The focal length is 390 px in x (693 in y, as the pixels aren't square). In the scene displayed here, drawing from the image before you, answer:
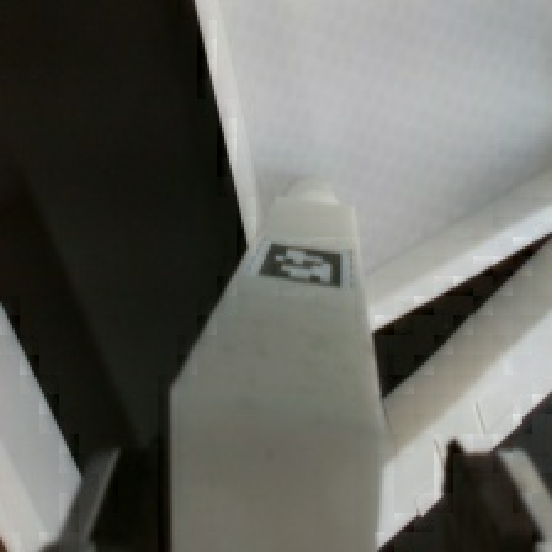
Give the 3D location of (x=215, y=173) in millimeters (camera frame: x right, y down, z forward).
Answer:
(-31, -27, 189)

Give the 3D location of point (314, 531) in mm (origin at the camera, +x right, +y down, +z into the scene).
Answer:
(5, 22, 60)

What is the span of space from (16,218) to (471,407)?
8.72 inches

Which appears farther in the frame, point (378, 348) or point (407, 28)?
point (378, 348)

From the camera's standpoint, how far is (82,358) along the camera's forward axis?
0.666ft

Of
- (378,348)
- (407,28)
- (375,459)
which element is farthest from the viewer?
(378,348)

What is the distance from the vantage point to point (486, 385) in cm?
17.3

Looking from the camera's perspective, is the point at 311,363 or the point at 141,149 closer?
the point at 311,363

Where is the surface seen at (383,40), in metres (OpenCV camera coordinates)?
(0.047, -0.059, 0.178)

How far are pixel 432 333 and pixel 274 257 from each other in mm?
125

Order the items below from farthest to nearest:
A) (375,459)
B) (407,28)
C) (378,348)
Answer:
(378,348), (407,28), (375,459)

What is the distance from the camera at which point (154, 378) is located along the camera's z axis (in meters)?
0.205

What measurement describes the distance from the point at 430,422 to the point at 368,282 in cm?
4.5

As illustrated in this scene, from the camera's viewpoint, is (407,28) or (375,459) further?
(407,28)

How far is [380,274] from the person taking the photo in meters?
0.189

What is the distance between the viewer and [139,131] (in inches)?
7.31

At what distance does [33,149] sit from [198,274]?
3.33 inches

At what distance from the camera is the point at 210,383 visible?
62mm

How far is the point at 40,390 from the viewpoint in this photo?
20.6cm

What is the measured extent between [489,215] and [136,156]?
168 mm

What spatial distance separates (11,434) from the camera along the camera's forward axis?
18.5 centimetres

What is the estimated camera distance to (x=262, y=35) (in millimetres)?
178

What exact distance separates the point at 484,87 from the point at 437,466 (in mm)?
101
